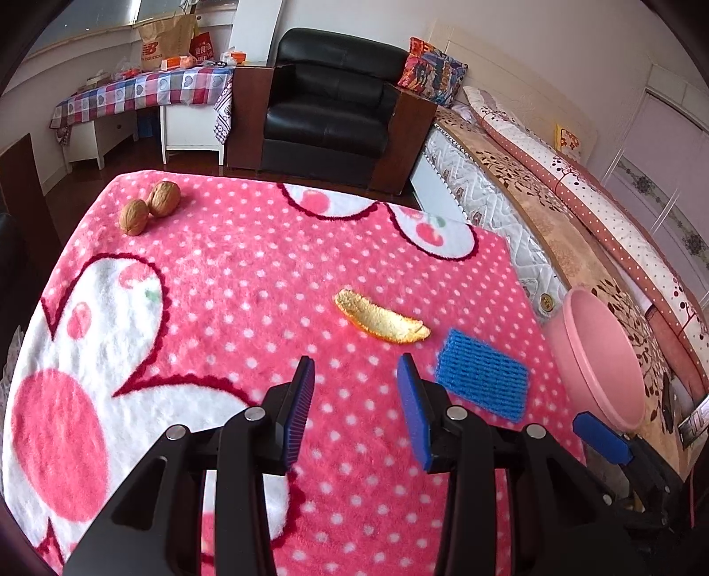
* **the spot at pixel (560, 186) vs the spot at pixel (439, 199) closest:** the spot at pixel (560, 186)
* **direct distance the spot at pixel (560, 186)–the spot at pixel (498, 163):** 232 millimeters
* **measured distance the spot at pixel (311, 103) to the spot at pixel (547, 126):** 1752 millimeters
